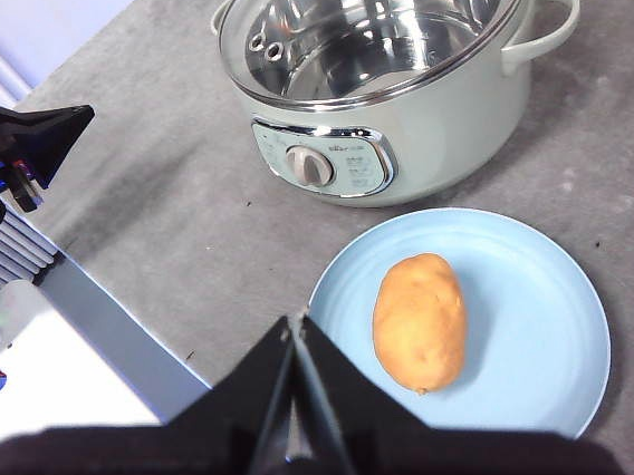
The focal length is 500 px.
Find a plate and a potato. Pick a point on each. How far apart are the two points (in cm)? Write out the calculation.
Plate: pixel (537, 364), depth ≈ 33.5 cm
Potato: pixel (421, 313), depth ≈ 31.8 cm
Difference in the image plane ≈ 8.8 cm
Depth difference = 33.5 - 31.8 = 1.7 cm
Straight-line distance = √(difference in the image plane² + depth difference²) = √(8.8² + 1.7²) = 9.0 cm
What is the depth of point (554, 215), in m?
0.391
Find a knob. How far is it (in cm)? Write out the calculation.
Location: (309, 165)
Edge pixels: (290, 148), (326, 184)
Size in the image = √((326 - 290)² + (184 - 148)²) = 51 px
Real size ≈ 4.0 cm
Depth = focal length × real size / size in the image = 500 × 4.0 / 51 = 39.2 cm
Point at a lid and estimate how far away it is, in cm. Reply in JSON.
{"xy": [358, 40], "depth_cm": 48.8}
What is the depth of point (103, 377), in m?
0.453
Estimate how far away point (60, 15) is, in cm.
134.9
